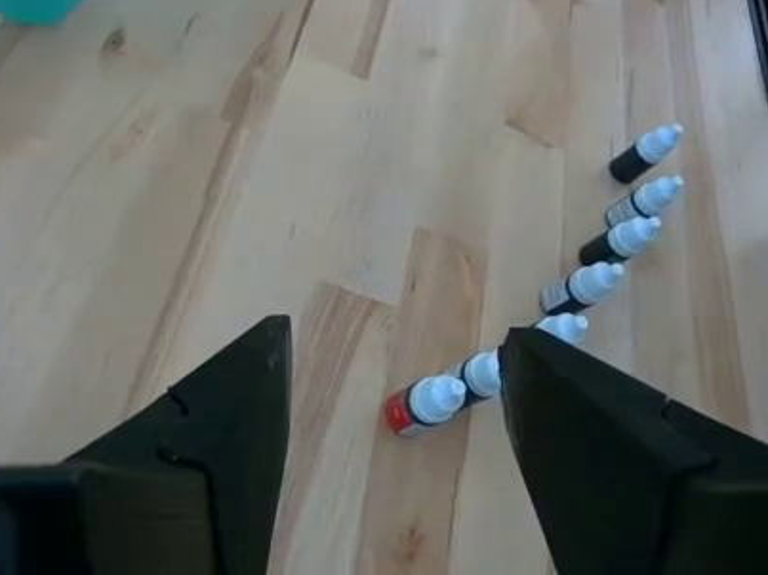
Were the photo reflected across its horizontal midline, where would the small white-capped bottle near x=656, y=143 end up, right or left? Right.
In standard image coordinates, where y grows downward, which of the small white-capped bottle near x=656, y=143 or the white round cap near x=437, y=396 has the larger y value? The white round cap.
To guard the white round cap near x=437, y=396 against a sideways collision with the small white-capped bottle near x=656, y=143, on which side of the white round cap near x=437, y=396 should a bumper go, left or right? Right.
Under the rule 'ignore the small white-capped bottle near x=656, y=143 unless it is the nearer of it and the white round cap near x=437, y=396 to the lens', is the small white-capped bottle near x=656, y=143 ignored? Yes.
Towing the small white-capped bottle near x=656, y=143 and the white round cap near x=437, y=396 away from the lens together, is the white round cap near x=437, y=396 the trailing one? Yes.
